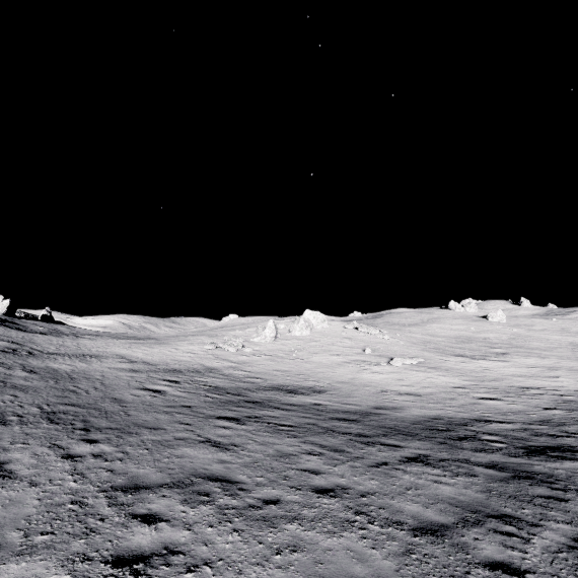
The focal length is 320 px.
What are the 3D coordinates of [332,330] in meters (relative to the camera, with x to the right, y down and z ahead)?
(5.17, 5.20, 39.84)

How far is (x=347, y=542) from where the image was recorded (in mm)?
5406

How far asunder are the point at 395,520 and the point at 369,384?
17.6 metres

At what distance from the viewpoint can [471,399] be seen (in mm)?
20297

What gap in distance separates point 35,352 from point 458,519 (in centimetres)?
2581

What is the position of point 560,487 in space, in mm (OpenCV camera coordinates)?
(7114, 5256, 8734)

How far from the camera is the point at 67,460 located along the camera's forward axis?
7087mm

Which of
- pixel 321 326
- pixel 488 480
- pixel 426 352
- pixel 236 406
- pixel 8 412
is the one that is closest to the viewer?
pixel 488 480

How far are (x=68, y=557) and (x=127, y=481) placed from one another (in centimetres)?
229

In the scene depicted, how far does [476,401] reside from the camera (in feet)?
64.9

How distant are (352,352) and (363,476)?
24620mm

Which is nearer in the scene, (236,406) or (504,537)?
(504,537)

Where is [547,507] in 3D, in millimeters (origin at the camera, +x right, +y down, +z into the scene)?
(5799, 4961, 7460)

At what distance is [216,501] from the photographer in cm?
616

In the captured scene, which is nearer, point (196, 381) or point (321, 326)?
point (196, 381)

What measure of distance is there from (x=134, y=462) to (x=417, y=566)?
6112mm

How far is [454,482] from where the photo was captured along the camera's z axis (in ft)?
27.7

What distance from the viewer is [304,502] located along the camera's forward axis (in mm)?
6537

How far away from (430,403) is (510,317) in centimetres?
6592

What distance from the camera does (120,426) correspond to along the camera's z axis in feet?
32.2

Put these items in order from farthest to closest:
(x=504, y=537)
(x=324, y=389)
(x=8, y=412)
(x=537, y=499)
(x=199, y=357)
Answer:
1. (x=199, y=357)
2. (x=324, y=389)
3. (x=8, y=412)
4. (x=537, y=499)
5. (x=504, y=537)

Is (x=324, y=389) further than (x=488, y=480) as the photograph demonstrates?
Yes

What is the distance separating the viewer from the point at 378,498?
7.12 meters
